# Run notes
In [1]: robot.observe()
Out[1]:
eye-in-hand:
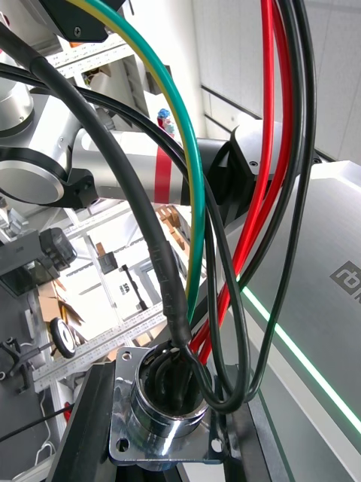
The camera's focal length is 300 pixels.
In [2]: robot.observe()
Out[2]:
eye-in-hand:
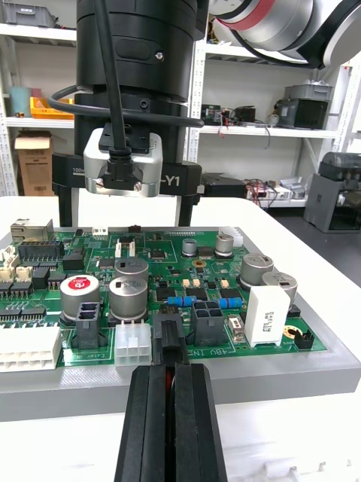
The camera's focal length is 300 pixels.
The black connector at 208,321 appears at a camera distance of 5.1 inches.
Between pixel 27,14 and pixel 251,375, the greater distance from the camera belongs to pixel 27,14.
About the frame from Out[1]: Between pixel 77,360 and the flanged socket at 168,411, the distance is 88.8 inches.
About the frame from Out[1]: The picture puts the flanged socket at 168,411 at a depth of 3.7 inches.
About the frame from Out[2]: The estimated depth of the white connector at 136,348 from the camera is 4.6 inches.
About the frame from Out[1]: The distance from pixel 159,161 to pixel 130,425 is 12.7 inches.
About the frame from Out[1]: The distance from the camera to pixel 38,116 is 13.0 inches.
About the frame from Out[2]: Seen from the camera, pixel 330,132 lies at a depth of 106.8 inches.
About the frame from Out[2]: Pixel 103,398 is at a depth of 4.5 inches.
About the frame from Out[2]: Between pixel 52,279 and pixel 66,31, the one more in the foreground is pixel 52,279.
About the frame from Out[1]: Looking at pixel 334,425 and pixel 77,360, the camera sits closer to pixel 334,425.
